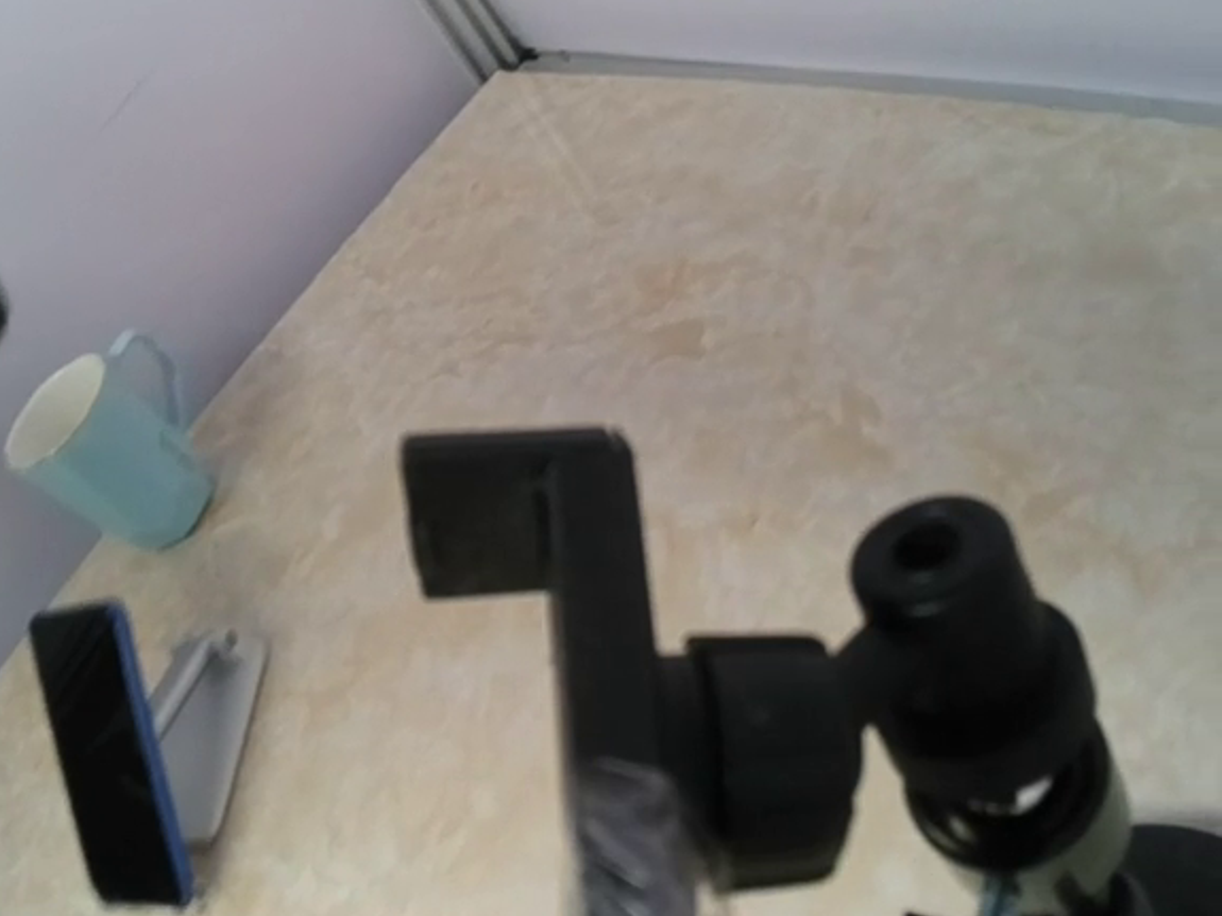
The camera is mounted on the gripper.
Input: Should the camera pan left to bring the phone to the centre of the shot?
Output: yes
Input: A scan reads the image's pixels row by row starting from the top. Which does it reach first, the mug or the phone?
Output: the mug
Input: Which way, left or right, should you tell someone standing behind the camera and facing the same way to turn so the phone is straight ahead?
Output: left
